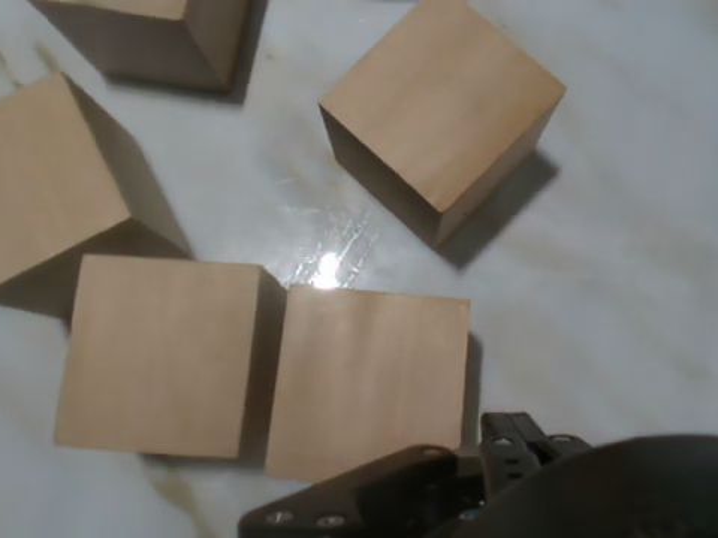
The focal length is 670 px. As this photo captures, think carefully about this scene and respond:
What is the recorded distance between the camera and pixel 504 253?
26.9 centimetres

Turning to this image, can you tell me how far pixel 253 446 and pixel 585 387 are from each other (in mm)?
127

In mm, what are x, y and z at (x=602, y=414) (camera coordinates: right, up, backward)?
(93, -56, -255)

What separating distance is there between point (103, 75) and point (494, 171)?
178 mm

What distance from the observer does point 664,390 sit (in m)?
0.25

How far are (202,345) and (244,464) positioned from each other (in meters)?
0.07

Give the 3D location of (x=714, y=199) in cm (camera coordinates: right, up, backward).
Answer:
(14.2, 2.8, -26.6)

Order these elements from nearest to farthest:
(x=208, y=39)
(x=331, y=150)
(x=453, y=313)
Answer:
1. (x=453, y=313)
2. (x=208, y=39)
3. (x=331, y=150)

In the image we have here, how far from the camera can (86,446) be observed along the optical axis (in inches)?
8.32

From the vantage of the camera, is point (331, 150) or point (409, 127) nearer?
point (409, 127)

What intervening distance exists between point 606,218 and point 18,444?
0.25 metres

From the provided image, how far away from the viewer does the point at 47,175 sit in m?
0.23

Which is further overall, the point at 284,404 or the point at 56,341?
the point at 56,341

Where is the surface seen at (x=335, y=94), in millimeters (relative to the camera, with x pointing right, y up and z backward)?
(-8, 58, -226)

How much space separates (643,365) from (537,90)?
0.377 ft

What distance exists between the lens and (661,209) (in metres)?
0.27

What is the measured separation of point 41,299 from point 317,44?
15.1cm

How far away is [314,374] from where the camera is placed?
8.27 inches

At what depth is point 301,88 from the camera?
29.0 cm

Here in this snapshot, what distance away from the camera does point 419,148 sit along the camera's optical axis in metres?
0.22

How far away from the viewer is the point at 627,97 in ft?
0.91

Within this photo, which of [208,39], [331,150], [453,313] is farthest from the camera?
[331,150]

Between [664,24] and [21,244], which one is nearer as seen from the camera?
[21,244]
